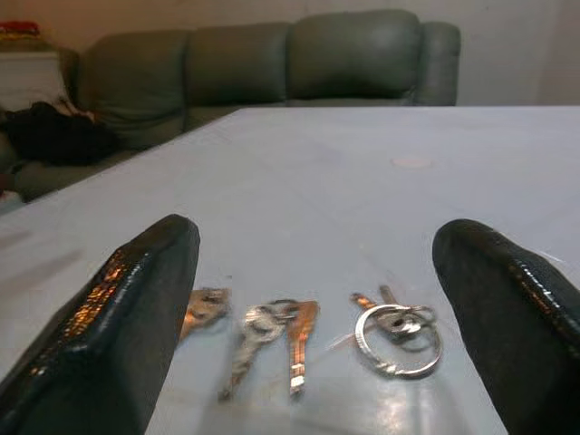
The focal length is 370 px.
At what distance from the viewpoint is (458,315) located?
0.296 feet

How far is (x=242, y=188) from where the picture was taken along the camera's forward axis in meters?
0.40

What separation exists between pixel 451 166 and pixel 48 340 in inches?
17.44

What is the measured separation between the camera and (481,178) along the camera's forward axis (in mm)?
390

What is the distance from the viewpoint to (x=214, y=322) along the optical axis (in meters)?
0.20

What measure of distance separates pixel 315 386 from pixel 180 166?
0.38 metres

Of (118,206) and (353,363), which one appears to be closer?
(353,363)

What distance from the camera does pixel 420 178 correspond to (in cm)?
39.9

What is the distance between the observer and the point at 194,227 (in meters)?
0.10

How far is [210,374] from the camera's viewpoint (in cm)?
17.3

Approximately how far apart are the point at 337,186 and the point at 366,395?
0.827 ft

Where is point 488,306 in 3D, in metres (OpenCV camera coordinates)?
(0.042, 0.020, 0.076)

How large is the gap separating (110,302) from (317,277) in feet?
0.61

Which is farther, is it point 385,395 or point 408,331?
point 408,331

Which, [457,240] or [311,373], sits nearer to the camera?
[457,240]

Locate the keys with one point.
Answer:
(299,331)

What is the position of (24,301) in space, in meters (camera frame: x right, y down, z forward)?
(-0.164, 0.057, 0.228)

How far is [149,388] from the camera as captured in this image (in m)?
0.07
